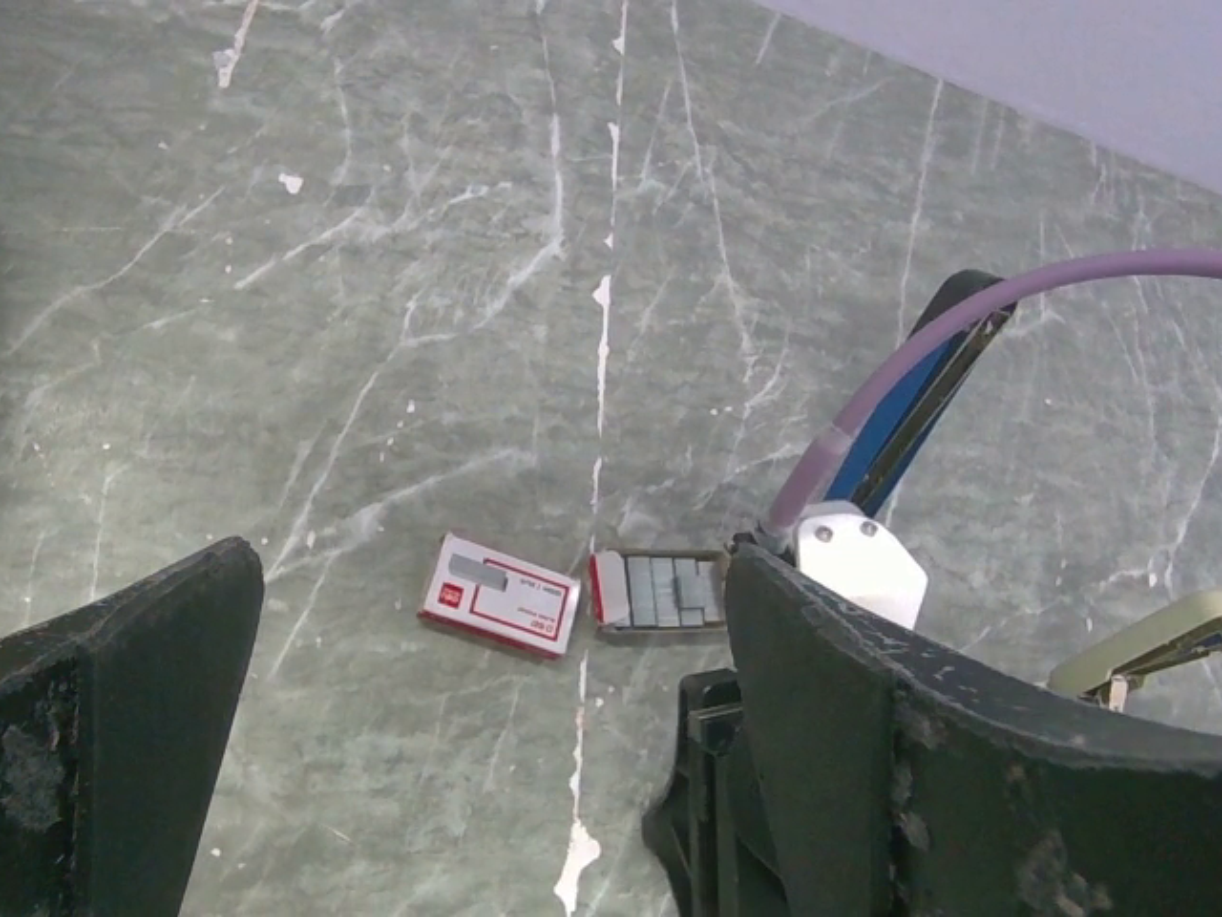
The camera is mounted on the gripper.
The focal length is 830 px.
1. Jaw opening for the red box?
The red box: about 3.7 cm.
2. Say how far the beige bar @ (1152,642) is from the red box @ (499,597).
33.4 cm or so.
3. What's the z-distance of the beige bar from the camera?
41.4 cm or so.
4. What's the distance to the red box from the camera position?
It's 37.5 cm away.
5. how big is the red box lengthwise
Best guess, 6.9 cm.
